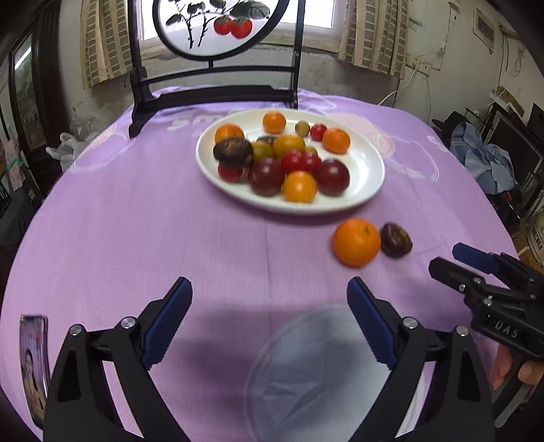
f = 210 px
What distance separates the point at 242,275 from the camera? I'd estimate 0.178 m.
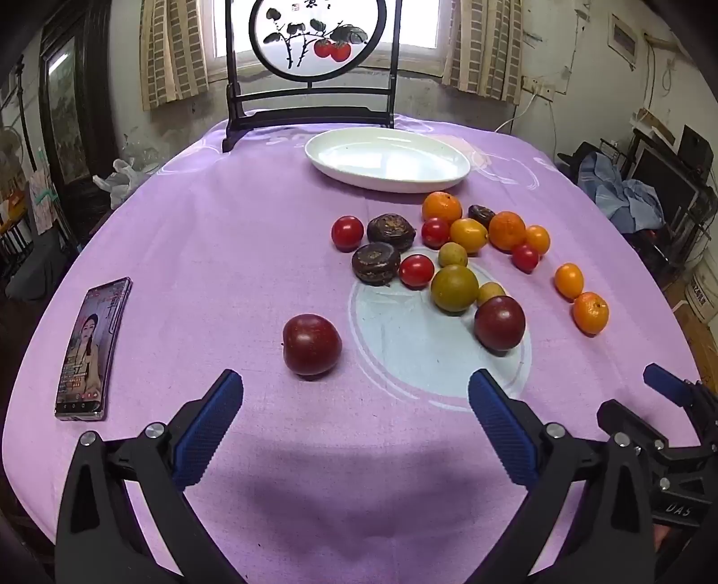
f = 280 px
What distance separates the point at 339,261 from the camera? I'd estimate 0.255 m.
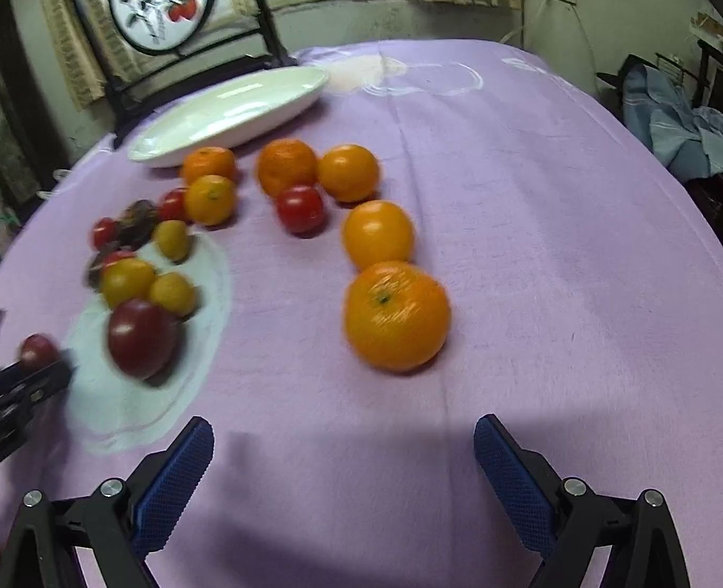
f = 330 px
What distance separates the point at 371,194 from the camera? I'd estimate 0.204 m.
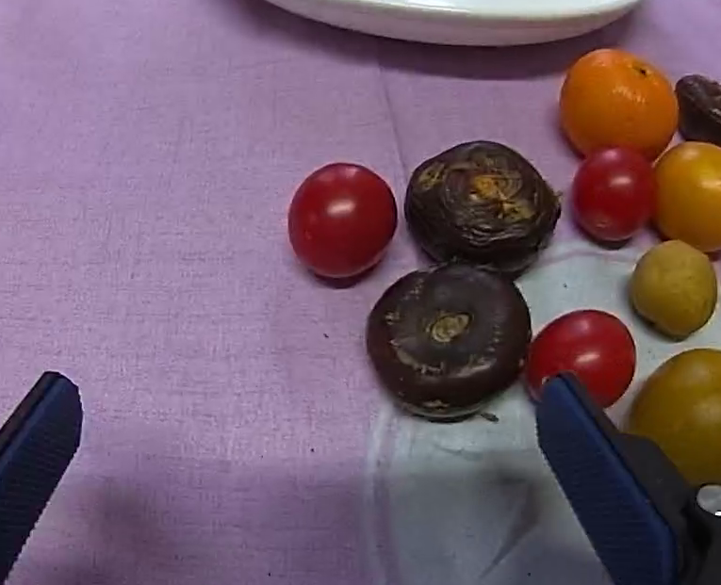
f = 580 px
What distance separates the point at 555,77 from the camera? I'd estimate 0.226 m.
